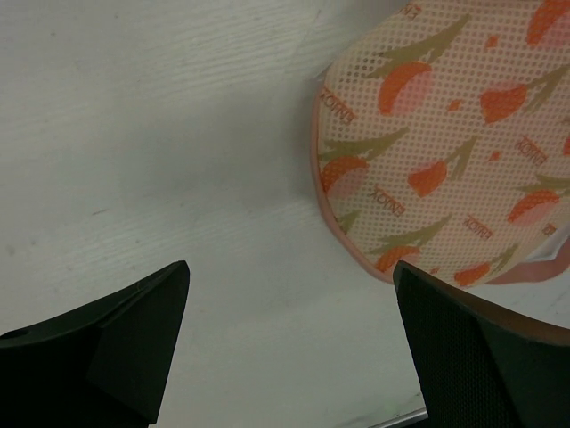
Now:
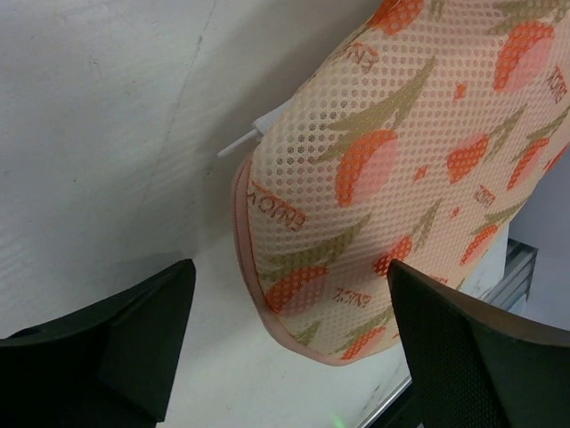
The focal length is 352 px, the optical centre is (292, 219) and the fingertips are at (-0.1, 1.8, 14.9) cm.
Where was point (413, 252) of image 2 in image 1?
[449, 181]
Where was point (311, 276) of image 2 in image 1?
[353, 166]
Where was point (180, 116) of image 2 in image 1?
[300, 52]
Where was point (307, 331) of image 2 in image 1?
[347, 217]
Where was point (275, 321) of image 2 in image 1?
[324, 199]
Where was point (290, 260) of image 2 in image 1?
[339, 147]
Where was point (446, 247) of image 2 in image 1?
[487, 191]
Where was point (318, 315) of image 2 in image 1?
[357, 205]
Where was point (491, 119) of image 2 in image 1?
[526, 70]
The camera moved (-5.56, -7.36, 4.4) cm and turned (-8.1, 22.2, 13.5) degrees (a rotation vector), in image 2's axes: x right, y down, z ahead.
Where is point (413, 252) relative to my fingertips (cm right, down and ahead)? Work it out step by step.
In image 1: (449, 181)
Lens distortion: small
With the camera's turn undone = (449, 181) rotated by (8.1, -22.2, -13.5) degrees = (289, 116)
Shift in y = 116 - 252 = -136 px
Pixels from centre = 116 - 219 = -103 px
Depth = (focal length × move down - pixels from centre × move ahead) / shift = (352 × (-7.36) - (-103) × 4.4) / (-136) = (-2590.72 - (-453.2)) / (-136) = -2137.52 / (-136) = 15.7 cm
Right of the camera = (x - centre x) × depth / focal length = (413 - 292) × 15.7 / 352 = 5.4 cm
Down from the camera = (y - centre y) × depth / focal length = (252 - 219) × 15.7 / 352 = 1.5 cm
Offset = (right, down, depth) - fingertips = (5.4, 1.5, 15.7) - (-0.1, 1.8, 14.9) = (5.5, -0.3, 0.8) cm
Would closing now pinch that exact spot? no
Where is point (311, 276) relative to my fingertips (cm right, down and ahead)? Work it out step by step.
In image 1: (353, 166)
Lens distortion: small
With the camera's turn undone = (353, 166) rotated by (8.1, -22.2, -13.5) degrees = (194, 115)
Shift in y = 115 - 276 = -161 px
Pixels from centre = 115 - 219 = -104 px
Depth = (focal length × move down - pixels from centre × move ahead) / shift = (352 × (-7.36) - (-104) × 4.4) / (-161) = (-2590.72 - (-457.6)) / (-161) = -2133.12 / (-161) = 13.2 cm
Right of the camera = (x - centre x) × depth / focal length = (311 - 292) × 13.2 / 352 = 0.7 cm
Down from the camera = (y - centre y) × depth / focal length = (276 - 219) × 13.2 / 352 = 2.1 cm
Offset = (right, down, depth) - fingertips = (0.7, 2.1, 13.2) - (-0.1, 1.8, 14.9) = (0.8, 0.3, -1.7) cm
Would closing now pinch that exact spot? maybe
